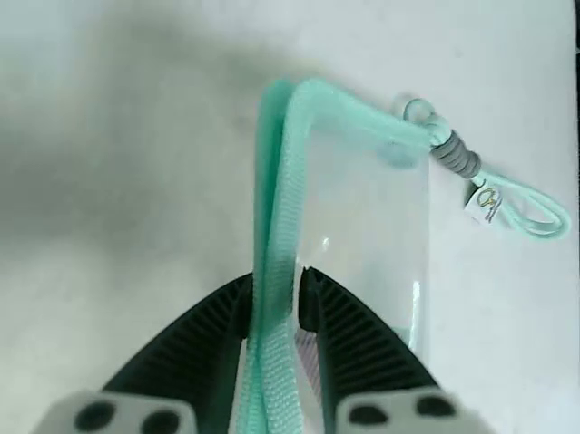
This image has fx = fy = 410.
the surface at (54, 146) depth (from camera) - 137 mm
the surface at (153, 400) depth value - 79 mm
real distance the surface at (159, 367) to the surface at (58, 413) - 21 mm
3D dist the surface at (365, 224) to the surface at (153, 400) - 164 mm
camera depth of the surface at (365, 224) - 225 mm
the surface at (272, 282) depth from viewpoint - 139 mm
